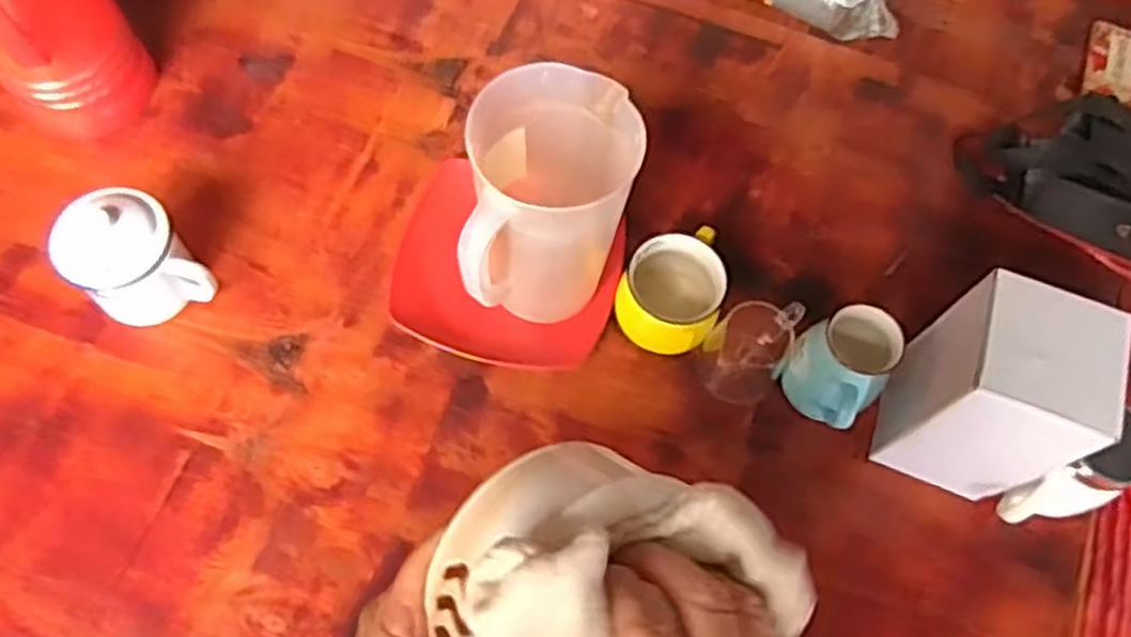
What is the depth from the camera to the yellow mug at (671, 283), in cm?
79.9
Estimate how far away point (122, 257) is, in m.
0.708
